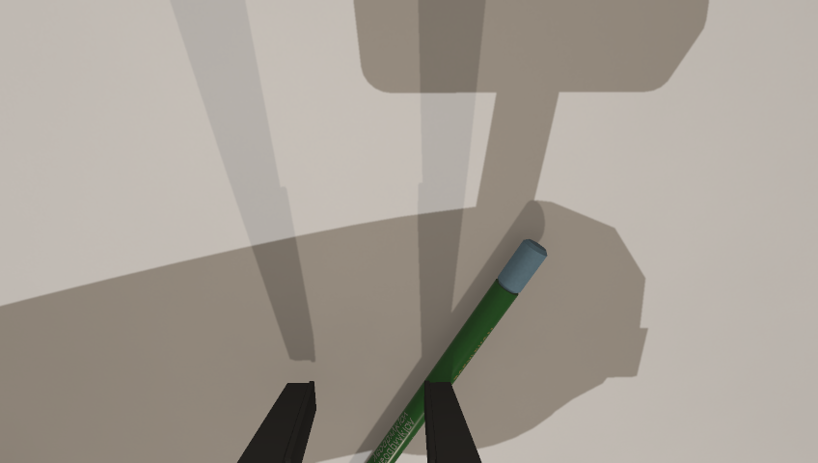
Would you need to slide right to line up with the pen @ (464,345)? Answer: yep
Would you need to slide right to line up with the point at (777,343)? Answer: yep
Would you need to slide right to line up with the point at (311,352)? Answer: nope
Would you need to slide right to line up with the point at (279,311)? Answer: nope
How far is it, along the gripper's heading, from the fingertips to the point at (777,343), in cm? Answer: Roughly 1 cm ahead of the tips.
